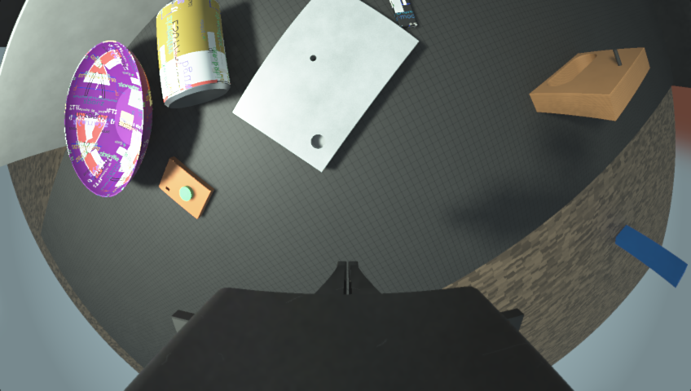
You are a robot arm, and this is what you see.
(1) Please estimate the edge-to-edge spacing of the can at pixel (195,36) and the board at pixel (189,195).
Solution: Approx. 7.2 centimeters
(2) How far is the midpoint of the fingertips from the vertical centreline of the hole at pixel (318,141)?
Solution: Approx. 6.9 centimeters
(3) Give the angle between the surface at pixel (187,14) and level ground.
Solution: Approx. 29 degrees
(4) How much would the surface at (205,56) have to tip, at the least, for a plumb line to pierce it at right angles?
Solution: Approx. 53 degrees
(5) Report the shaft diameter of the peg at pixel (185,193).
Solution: Approx. 1.9 centimeters
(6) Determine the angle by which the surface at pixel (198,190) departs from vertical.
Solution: Approx. 90 degrees
